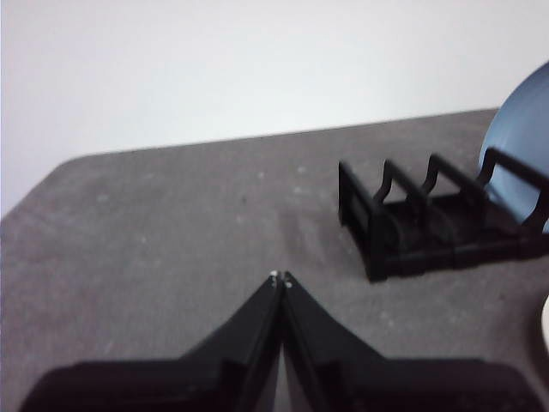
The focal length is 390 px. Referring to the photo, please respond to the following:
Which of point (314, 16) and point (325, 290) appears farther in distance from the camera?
point (314, 16)

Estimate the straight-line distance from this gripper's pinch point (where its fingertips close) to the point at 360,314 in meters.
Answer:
0.23

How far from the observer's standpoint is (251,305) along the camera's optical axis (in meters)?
0.10

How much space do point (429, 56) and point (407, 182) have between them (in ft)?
1.53

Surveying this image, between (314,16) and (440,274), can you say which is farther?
(314,16)

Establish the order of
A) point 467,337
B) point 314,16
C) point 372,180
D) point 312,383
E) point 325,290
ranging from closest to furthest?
1. point 312,383
2. point 467,337
3. point 325,290
4. point 372,180
5. point 314,16

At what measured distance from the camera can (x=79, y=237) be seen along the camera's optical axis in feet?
1.60

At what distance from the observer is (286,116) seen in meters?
0.77

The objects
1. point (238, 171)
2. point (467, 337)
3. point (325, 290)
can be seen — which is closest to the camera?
point (467, 337)

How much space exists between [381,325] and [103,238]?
0.35 metres

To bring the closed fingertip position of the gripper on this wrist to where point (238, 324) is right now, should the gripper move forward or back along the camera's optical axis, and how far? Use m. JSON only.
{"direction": "back", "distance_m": 0.030}

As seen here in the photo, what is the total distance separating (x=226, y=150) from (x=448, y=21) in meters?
0.47

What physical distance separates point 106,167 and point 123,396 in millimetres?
714

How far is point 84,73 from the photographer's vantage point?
70.1 centimetres

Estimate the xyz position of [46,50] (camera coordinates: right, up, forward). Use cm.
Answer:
(-40.6, 27.1, 67.7)

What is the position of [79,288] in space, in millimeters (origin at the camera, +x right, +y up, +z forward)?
(-206, -84, 399)

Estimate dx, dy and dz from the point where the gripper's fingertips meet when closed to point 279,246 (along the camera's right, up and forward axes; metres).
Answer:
(-0.003, -0.015, 0.311)

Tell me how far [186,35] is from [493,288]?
0.62 meters

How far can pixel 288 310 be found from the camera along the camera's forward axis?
0.10 metres

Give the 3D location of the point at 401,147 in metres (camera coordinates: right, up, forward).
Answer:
(0.204, 0.101, 0.664)

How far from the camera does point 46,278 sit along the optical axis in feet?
1.38

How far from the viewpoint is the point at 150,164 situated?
696mm

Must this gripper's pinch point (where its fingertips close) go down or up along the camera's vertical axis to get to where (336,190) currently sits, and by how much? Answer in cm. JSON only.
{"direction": "up", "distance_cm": 5.1}

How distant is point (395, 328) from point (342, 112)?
1.788ft

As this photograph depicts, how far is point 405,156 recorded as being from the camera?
0.63 m

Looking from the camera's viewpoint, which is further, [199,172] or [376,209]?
[199,172]

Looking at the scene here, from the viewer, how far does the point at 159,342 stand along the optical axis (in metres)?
0.33
